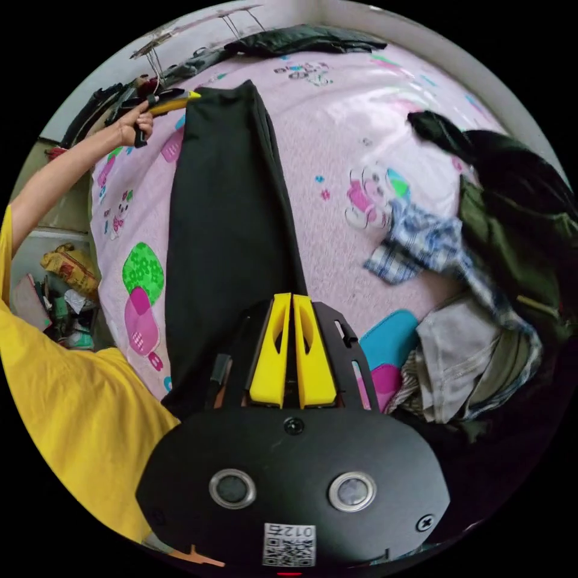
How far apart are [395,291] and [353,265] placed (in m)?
0.075

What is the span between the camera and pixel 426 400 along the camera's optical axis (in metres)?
0.171

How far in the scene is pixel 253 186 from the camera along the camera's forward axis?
0.719 feet

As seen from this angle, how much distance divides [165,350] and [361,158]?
0.487 metres

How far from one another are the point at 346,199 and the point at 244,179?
15.8 centimetres

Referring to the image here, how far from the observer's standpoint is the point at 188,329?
0.243 m

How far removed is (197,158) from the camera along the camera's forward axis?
0.733 feet

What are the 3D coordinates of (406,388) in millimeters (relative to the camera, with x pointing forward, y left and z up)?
(212, -188, -153)

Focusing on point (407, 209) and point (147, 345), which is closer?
point (407, 209)

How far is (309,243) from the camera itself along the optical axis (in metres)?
0.227

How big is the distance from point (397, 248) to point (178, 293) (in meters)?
0.344

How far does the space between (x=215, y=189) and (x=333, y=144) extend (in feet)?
0.688

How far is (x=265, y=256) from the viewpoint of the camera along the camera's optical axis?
0.226 metres

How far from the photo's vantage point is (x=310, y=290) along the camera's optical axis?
0.232m

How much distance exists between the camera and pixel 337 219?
22.0 centimetres

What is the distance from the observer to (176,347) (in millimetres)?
247

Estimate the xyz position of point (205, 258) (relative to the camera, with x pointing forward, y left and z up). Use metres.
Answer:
(0.234, 0.131, 0.055)

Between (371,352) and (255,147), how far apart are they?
377mm

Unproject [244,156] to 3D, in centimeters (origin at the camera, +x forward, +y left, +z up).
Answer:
(21.6, 7.7, 22.6)
